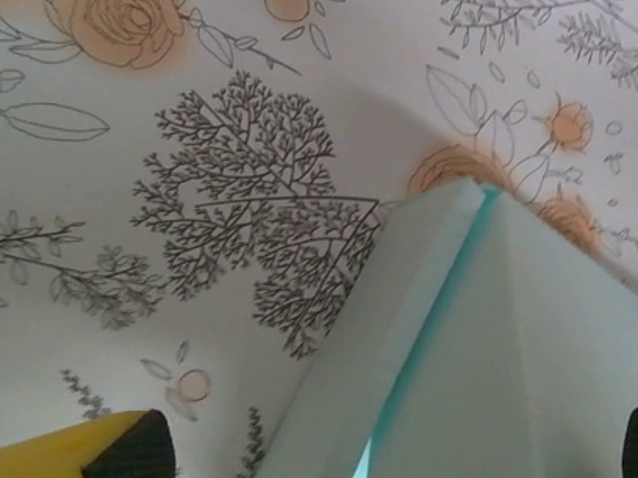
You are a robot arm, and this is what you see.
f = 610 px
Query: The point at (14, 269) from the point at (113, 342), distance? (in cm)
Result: approx 2.6 centimetres
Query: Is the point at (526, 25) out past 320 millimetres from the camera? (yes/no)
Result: No
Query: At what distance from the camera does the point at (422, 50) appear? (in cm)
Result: It's roughly 18.1 centimetres from the lens.
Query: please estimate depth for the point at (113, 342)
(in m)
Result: It's 0.144 metres away.
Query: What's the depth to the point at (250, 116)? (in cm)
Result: It's 15.9 centimetres away.
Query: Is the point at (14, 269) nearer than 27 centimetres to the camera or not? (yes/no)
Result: Yes
